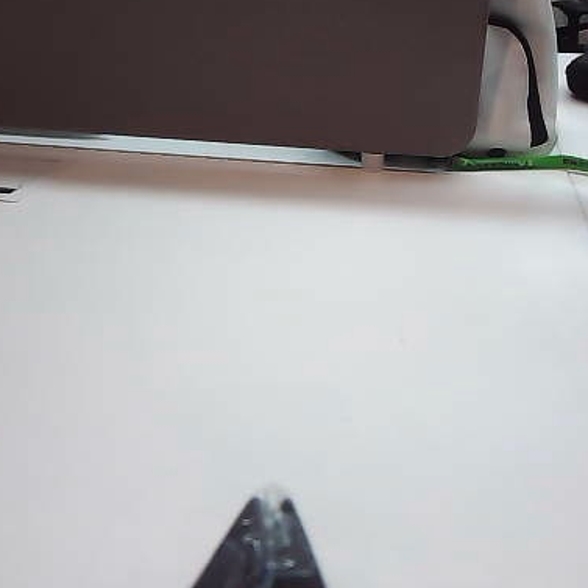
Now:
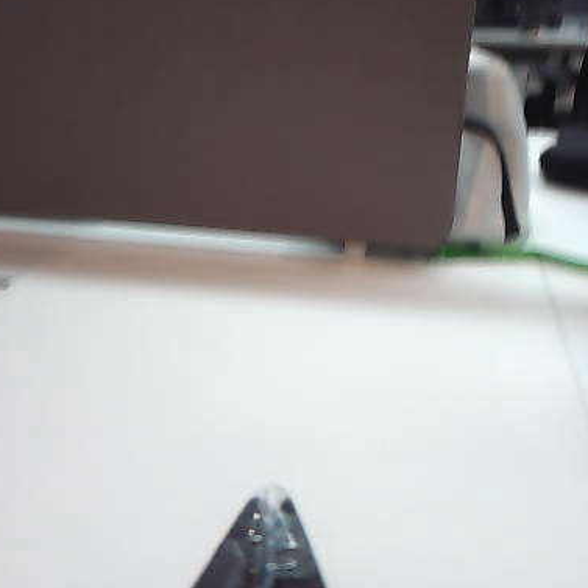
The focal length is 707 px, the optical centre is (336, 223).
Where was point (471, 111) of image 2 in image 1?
[496, 5]
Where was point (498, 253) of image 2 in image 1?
[524, 160]
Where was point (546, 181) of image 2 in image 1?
[573, 97]
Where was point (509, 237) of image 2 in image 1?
[535, 144]
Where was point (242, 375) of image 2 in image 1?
[255, 274]
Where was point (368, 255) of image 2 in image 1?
[387, 162]
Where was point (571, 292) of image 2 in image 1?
out of view
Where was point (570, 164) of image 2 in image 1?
out of view
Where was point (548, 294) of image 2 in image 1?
[576, 199]
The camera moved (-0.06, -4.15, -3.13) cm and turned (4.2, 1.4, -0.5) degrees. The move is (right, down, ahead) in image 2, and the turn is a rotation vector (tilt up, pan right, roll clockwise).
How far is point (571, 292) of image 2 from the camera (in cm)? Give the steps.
Same point in image 1: out of view, so can't triangulate
Depth by eye ≈ 71.3 cm
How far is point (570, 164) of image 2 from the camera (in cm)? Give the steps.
Same point in image 1: out of view, so can't triangulate
Depth by eye ≈ 104.1 cm
